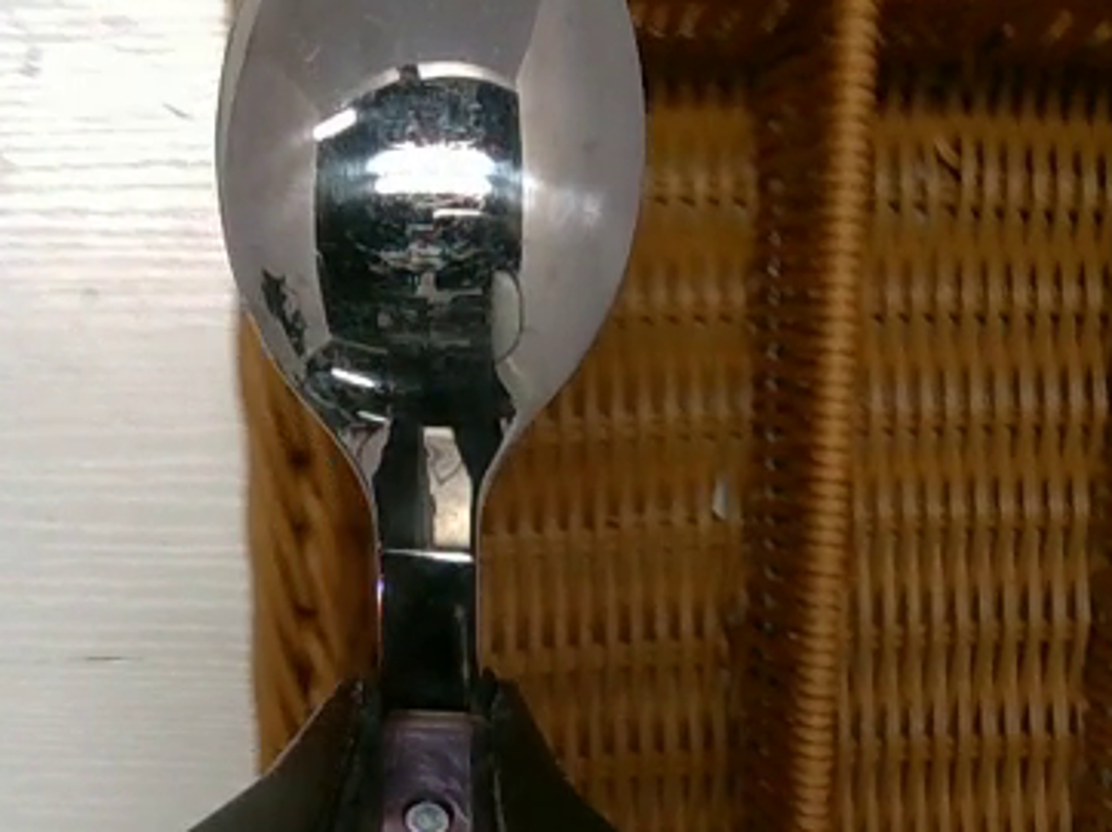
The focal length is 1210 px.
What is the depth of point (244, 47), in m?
0.13
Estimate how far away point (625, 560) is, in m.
0.27
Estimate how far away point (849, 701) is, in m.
0.28
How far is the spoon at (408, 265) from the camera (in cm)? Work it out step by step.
Actual size ≈ 4.3 cm
Opposite edges: (234, 265), (625, 265)
Apparent size = 625 − 234 = 391 px
Depth = focal length × actual size ÷ apparent size = 1210 × 4.3 ÷ 391 = 13.3 cm
